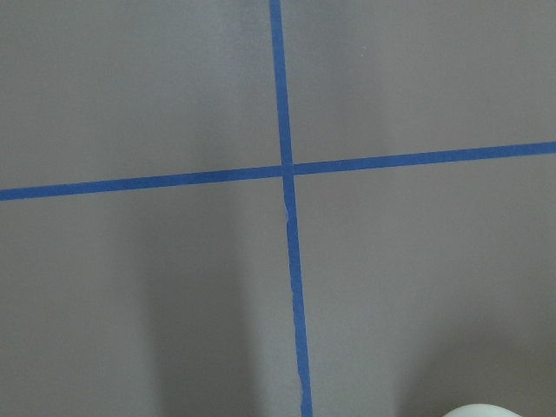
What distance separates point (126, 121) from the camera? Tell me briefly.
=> 0.36 metres, roughly.
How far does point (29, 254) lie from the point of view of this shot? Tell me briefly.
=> 0.36 metres from the camera.
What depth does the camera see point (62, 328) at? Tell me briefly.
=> Looks like 0.36 metres.
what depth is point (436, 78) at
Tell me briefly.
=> Roughly 0.36 metres from the viewpoint.
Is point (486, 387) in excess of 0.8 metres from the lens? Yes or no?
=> No.
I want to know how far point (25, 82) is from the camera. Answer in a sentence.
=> The camera is 0.37 metres from point (25, 82).
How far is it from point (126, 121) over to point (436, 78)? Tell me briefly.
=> Approximately 0.28 metres.
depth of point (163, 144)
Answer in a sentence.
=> It's about 0.36 metres away.
